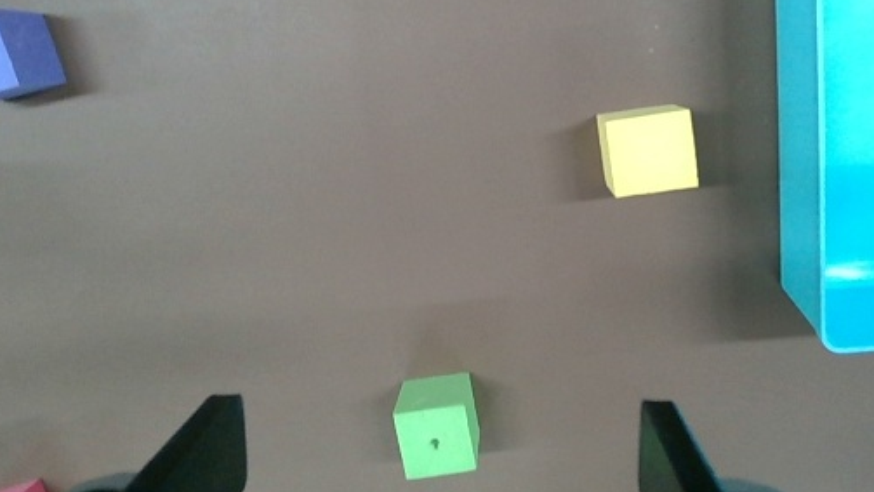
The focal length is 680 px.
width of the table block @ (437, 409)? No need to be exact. 7cm
